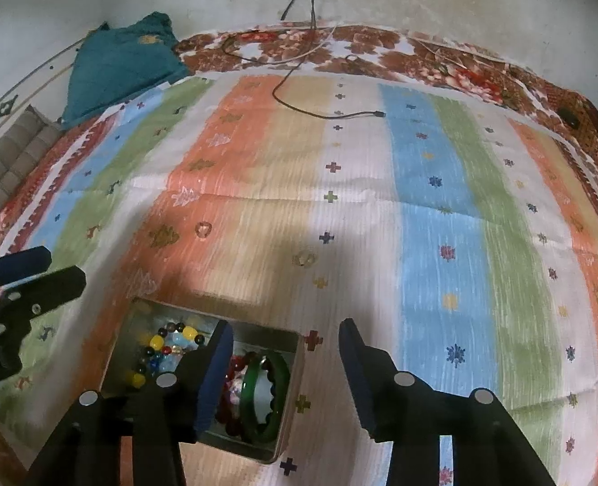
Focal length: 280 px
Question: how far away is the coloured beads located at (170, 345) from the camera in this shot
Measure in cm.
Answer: 22.2 centimetres.

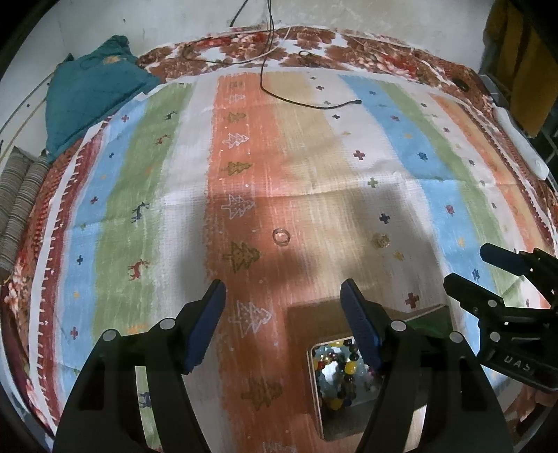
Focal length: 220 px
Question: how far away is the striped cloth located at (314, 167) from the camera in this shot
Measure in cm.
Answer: 29.7 centimetres.

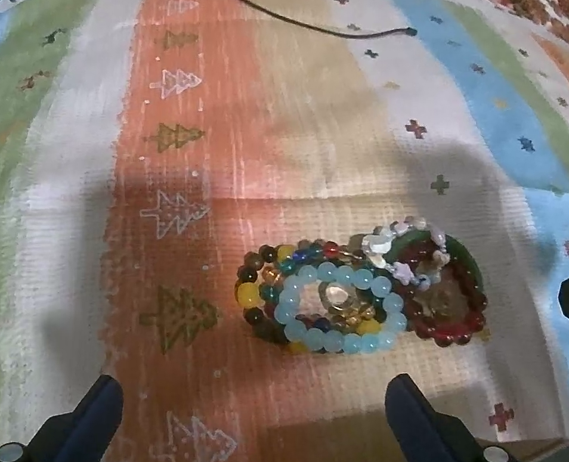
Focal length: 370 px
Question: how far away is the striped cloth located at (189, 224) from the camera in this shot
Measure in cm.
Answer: 21.5 centimetres.

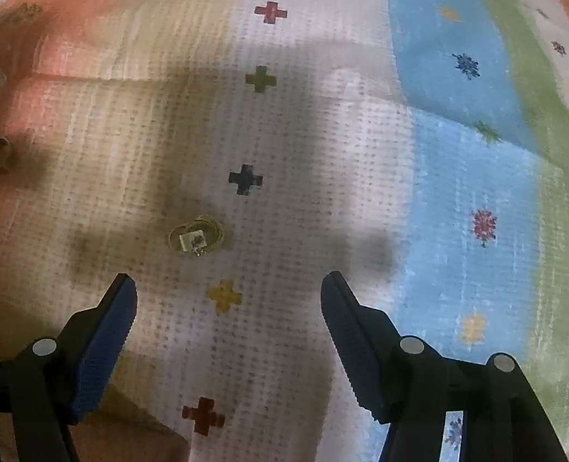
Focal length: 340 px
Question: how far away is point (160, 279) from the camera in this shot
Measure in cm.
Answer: 14.4 centimetres.

